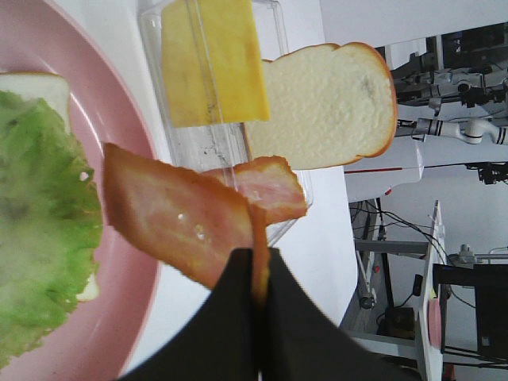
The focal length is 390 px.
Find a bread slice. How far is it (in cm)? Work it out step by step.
Pixel: (332, 99)
Endpoints: (312, 46), (326, 166)
Size in the image = sqrt((326 - 312)**2 + (166 - 46)**2) = 121 px
Physical size ~ 10.0 cm
Distance = focal length * physical size / size in the image = 390 * 10.0 / 121 = 32.2 cm
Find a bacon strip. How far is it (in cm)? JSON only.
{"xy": [267, 180], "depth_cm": 24.2}
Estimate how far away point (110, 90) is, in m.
0.20
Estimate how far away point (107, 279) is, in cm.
21.3
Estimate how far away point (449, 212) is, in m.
2.89
